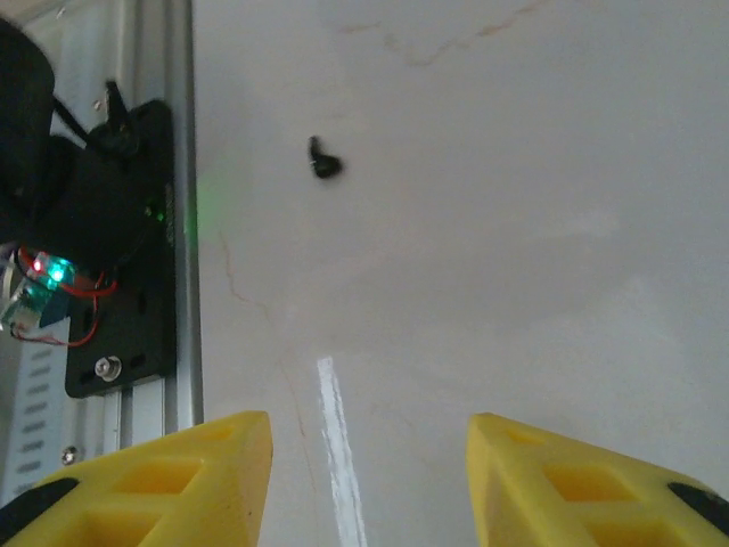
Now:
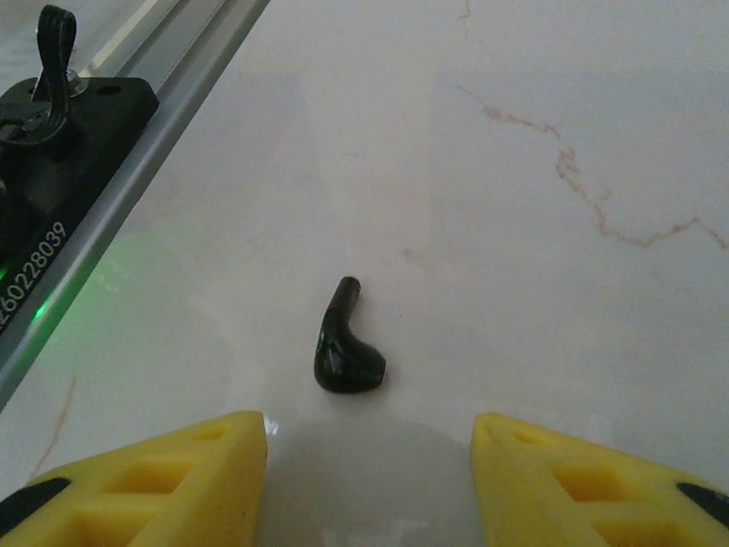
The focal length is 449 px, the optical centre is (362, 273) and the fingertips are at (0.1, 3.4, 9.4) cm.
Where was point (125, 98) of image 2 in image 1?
[154, 114]
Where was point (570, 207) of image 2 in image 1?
[394, 61]
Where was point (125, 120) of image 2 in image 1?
[162, 124]
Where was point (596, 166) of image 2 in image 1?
[402, 34]
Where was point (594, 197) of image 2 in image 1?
[404, 51]
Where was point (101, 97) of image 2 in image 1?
[142, 120]
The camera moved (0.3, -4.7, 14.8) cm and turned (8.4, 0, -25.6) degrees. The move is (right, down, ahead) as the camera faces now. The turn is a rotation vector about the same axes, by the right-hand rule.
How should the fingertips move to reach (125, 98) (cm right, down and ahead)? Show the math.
Match in image 1: (154, 114)
Lens distortion: small
Without the rotation = (154, 114) rotated by (-8.4, 0, 25.6) degrees = (235, 114)
Disparity in x = 235 - 125 = 110 px
Pixels from centre = 235 - 362 = -127 px
Depth = (focal length · move right - pixels from centre · move ahead) / disparity = (449 · 0.3 - (-127) · 14.8) / 110 = (134.7 - (-1879.6)) / 110 = 2014.3 / 110 = 18.3 cm
Right of the camera ≈ -9.7 cm
Down from the camera ≈ -7.3 cm
From the fingertips = (right, down, depth) - fingertips = (-9.7, -7.3, 18.3) - (0.1, 3.4, 9.4) = (-9.8, -10.7, 8.9) cm
Is that point where the fingertips would close? no
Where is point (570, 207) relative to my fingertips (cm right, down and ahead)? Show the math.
Match in image 1: (394, 61)
Lens distortion: small
Without the rotation = (394, 61) rotated by (-8.4, 0, 25.6) degrees = (462, 167)
Disparity in x = 462 - 570 = -108 px
Pixels from centre = 462 - 362 = 100 px
Depth = (focal length · move right - pixels from centre · move ahead) / disparity = (449 · 0.3 - 100 · 14.8) / (-108) = (134.7 - 1480) / (-108) = -1345.3 / (-108) = 12.5 cm
Right of the camera = (x - centre x) · depth / focal length = (570 - 362) · 12.5 / 449 = 5.8 cm
Down from the camera = (y - centre y) · depth / focal length = (207 - 273) · 12.5 / 449 = -1.8 cm
From the fingertips = (right, down, depth) - fingertips = (5.8, -1.8, 12.5) - (0.1, 3.4, 9.4) = (5.7, -5.2, 3.1) cm
Is that point where the fingertips would close? no
